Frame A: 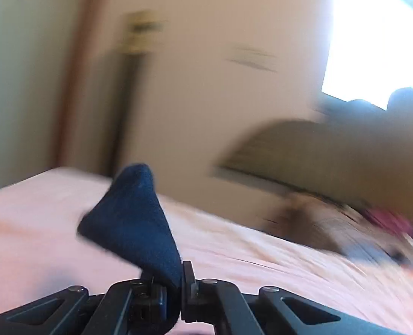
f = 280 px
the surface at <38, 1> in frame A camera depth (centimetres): 71.6
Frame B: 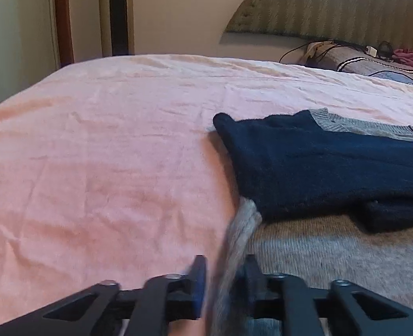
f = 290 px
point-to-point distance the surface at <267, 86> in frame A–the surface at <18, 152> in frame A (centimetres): 108.9
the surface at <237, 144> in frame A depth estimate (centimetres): 125.2
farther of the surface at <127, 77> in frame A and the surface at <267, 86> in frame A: surface at <267, 86> in frame A
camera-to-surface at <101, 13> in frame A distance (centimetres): 111.7
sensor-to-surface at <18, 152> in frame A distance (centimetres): 90.7
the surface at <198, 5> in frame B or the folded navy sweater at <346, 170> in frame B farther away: surface at <198, 5> in frame B
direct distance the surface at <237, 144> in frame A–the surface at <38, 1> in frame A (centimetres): 100.0
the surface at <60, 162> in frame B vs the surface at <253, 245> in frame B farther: surface at <60, 162> in frame B
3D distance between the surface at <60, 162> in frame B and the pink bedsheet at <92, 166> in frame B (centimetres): 3.7
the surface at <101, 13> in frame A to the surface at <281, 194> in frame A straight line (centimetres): 121.4
